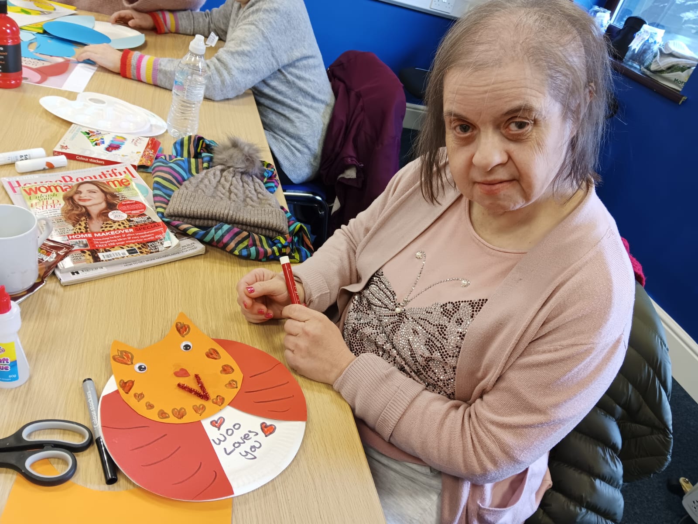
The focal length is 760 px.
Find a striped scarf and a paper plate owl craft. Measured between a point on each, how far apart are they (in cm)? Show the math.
Striped scarf: at (223, 232), depth ≈ 112.7 cm
Paper plate owl craft: at (200, 415), depth ≈ 87.4 cm
Difference in the image plane ≈ 22.0 cm
Depth difference = 112.7 - 87.4 = 25.3 cm
Total distance = sqrt(difference in the image plane^2 + depth difference^2) = sqrt(22.0^2 + 25.3^2) = 33.5 cm
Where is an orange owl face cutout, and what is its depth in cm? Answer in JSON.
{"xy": [176, 376], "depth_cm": 90.8}
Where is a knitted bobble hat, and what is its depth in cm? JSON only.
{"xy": [230, 194], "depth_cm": 119.3}
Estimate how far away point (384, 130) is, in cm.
164.0
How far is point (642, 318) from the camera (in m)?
1.03
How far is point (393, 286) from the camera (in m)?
1.09
